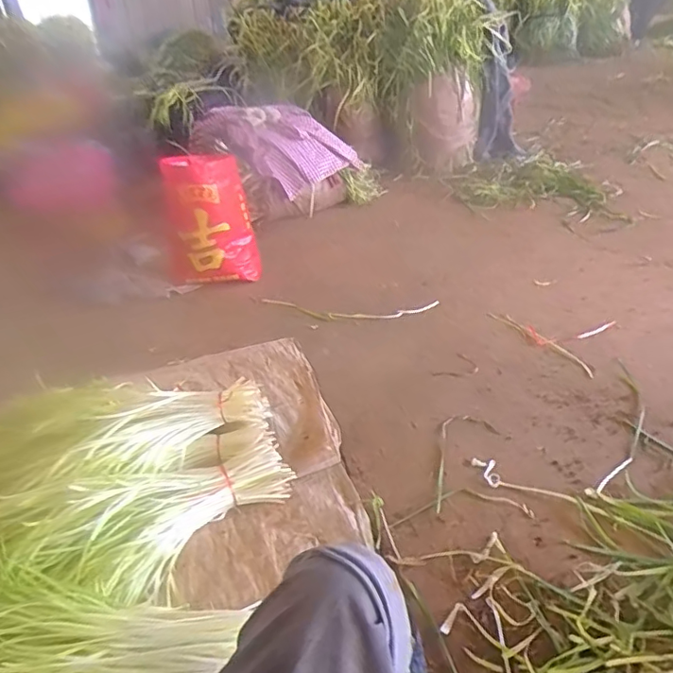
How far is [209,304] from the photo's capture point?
1.776 metres

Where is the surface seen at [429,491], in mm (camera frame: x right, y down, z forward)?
(177, 295, 1048)

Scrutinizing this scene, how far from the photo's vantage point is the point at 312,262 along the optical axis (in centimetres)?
186.4

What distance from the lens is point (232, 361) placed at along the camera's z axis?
1.431 metres

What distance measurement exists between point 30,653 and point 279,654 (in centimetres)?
53.5

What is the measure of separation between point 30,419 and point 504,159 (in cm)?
217.4

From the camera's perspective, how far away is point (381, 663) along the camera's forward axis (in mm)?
407

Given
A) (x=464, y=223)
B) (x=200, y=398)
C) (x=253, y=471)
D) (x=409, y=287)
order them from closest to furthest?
(x=253, y=471)
(x=200, y=398)
(x=409, y=287)
(x=464, y=223)

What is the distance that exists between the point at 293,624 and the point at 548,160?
2.517 metres

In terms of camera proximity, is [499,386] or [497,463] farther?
[499,386]

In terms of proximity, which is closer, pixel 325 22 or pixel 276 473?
pixel 276 473

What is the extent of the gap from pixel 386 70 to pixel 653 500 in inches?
77.96

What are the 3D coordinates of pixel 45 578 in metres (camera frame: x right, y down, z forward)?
(-0.452, 0.375, 0.857)

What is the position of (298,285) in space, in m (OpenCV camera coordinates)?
(-0.126, -0.166, 1.813)

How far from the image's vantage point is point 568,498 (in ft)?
3.324

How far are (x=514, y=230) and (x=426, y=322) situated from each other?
73.9 cm

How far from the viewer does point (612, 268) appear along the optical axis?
1708mm

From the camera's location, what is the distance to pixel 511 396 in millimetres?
1241

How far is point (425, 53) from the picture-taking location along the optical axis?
225.0cm

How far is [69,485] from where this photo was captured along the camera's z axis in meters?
0.953

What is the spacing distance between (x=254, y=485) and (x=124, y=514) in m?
0.226

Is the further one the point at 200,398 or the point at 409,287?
the point at 409,287

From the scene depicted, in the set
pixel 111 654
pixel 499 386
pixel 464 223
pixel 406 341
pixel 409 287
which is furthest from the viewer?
pixel 464 223
